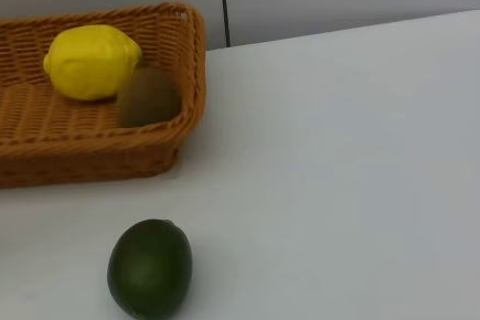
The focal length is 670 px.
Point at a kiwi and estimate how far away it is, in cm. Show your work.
Position in the image: (148, 96)
Edge pixels: (116, 99), (179, 95)
Apparent span = √((179 - 116)² + (99 - 95)²) = 63 px
Real span ≈ 5.2 cm
Distance = focal length · real span / apparent span = 670 · 5.2 / 63 = 55.3 cm
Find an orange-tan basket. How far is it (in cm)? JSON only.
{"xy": [6, 161], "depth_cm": 51.5}
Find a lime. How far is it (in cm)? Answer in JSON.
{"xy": [150, 269], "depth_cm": 43.0}
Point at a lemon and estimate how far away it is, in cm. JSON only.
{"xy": [92, 62], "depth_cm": 57.0}
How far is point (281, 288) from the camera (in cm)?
46.7
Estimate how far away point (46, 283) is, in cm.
49.4
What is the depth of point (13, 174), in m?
0.54
